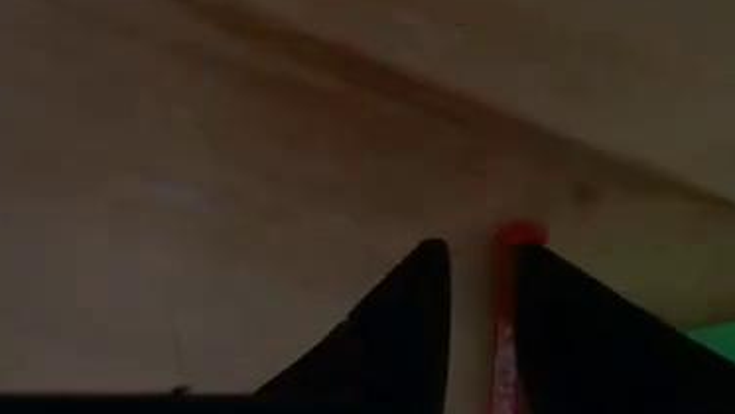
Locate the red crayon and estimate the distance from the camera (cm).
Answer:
(497, 393), 14.1 cm

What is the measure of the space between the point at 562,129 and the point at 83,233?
88mm

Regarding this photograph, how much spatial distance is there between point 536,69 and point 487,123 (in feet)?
0.04

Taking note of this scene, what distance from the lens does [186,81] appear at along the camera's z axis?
0.10 m

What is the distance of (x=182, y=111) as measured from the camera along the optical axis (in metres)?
0.11

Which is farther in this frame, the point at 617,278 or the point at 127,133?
the point at 617,278

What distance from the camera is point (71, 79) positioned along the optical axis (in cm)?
10.4

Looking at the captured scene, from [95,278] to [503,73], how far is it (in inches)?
3.23

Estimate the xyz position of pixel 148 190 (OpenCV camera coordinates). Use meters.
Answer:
(-0.037, -0.003, 0.114)

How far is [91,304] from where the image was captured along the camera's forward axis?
0.12m

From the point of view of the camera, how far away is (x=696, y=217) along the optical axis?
12.8 cm

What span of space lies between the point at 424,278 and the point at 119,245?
0.06m

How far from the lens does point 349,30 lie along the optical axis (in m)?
0.10

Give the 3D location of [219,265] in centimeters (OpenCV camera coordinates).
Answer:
(-2.7, 1.1, 12.2)

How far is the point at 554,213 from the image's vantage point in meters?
0.12

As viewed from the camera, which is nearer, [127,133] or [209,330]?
[127,133]

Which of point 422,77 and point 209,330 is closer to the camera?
point 422,77

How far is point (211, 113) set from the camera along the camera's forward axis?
108 mm
